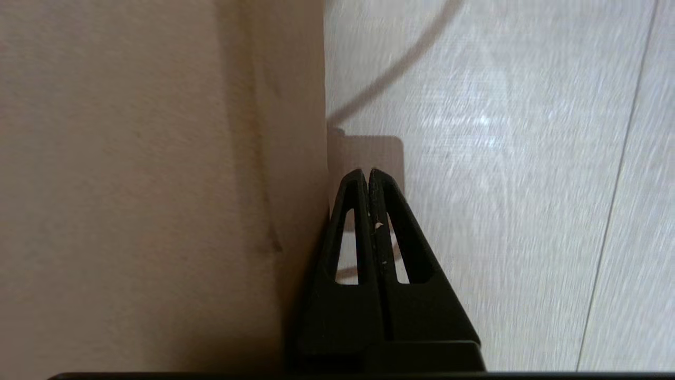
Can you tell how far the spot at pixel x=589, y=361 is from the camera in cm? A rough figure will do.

21 centimetres

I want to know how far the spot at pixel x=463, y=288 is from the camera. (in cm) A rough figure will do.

19 centimetres

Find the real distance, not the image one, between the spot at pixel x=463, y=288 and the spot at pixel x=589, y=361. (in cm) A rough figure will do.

10 centimetres

